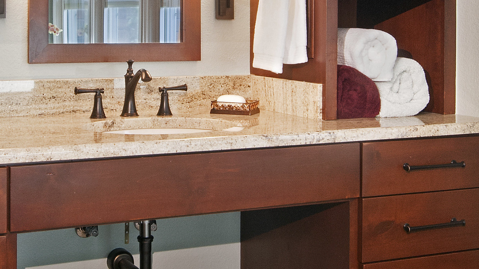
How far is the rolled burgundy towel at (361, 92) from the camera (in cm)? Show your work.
Opposite edges: (345, 65), (345, 118)
Actual size ≈ 15.7 cm
Apparent size = 118 - 65 = 53 px
Focal length ≈ 850 px
Distance from the camera = focal length × actual size / apparent size = 850 × 15.7 / 53 = 251.8 cm
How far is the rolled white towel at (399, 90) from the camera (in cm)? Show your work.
Opposite edges: (402, 57), (402, 116)
Actual size ≈ 17.9 cm
Apparent size = 116 - 57 = 59 px
Distance from the camera = focal length × actual size / apparent size = 850 × 17.9 / 59 = 257.9 cm
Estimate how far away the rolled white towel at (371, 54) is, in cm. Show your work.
Opposite edges: (337, 54), (397, 54)
Actual size ≈ 18.3 cm
Apparent size = 397 - 337 = 60 px
Distance from the camera = focal length × actual size / apparent size = 850 × 18.3 / 60 = 259.2 cm
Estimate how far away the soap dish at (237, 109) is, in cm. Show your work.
Opposite edges: (210, 108), (259, 108)
Actual size ≈ 15.0 cm
Apparent size = 259 - 210 = 49 px
Distance from the camera = focal length × actual size / apparent size = 850 × 15.0 / 49 = 260.2 cm
